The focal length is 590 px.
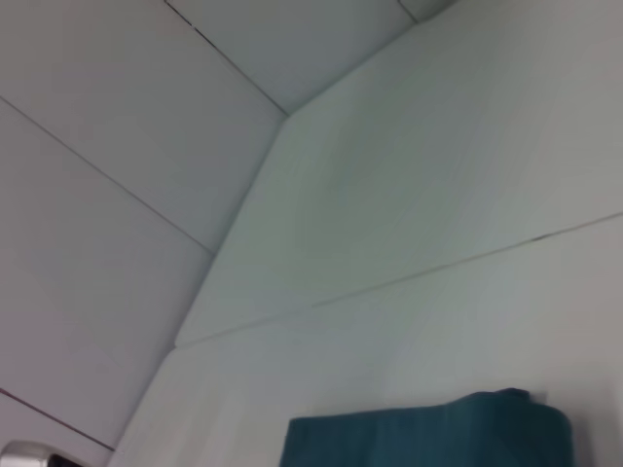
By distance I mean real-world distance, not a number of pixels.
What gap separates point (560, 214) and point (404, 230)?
204 millimetres

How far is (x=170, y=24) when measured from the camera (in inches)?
48.80

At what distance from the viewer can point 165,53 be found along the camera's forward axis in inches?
47.88

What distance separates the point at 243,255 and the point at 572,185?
63.4 cm

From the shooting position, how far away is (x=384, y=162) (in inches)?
32.83

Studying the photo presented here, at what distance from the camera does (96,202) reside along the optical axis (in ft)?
3.453

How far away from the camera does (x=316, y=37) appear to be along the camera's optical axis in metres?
1.181

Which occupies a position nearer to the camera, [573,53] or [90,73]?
[573,53]

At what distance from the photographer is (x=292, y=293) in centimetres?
80.1

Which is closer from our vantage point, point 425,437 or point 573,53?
point 425,437

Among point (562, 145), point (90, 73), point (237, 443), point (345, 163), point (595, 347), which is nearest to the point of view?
point (595, 347)

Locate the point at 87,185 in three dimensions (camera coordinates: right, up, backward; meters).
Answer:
(-0.406, 0.090, -1.050)

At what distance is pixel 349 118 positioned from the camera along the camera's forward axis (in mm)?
1051

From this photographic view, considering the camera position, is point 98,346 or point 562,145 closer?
point 562,145

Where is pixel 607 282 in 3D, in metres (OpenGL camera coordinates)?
(0.210, -0.033, -0.430)

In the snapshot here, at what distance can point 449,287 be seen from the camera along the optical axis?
1.834 feet

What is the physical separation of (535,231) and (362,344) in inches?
8.12

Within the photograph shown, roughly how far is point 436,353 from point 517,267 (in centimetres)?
10.2

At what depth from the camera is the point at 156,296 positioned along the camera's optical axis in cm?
107.9

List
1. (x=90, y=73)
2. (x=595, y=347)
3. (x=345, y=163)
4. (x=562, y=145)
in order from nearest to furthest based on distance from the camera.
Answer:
1. (x=595, y=347)
2. (x=562, y=145)
3. (x=345, y=163)
4. (x=90, y=73)

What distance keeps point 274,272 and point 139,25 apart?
63.3 cm

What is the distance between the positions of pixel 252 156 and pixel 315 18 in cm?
31.7

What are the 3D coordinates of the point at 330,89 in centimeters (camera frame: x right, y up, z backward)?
(2.9, 30.9, -124.6)
